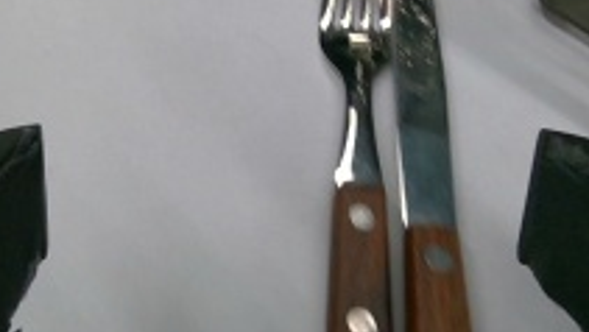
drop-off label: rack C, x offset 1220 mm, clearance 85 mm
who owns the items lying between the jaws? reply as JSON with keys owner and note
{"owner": null, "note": "can't tell ownership from the photo"}
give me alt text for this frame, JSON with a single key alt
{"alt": "Wrist camera view of a fork and knife with riveted wooden handles on a light surface"}
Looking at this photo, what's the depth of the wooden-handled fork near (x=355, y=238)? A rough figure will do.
0.15m
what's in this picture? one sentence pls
A fork and a knife with brown wooden handles lie side by side on a pale grey surface, with dark gripper jaws at the left and right edges.
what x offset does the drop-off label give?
The label gives an x offset of 1220 mm.
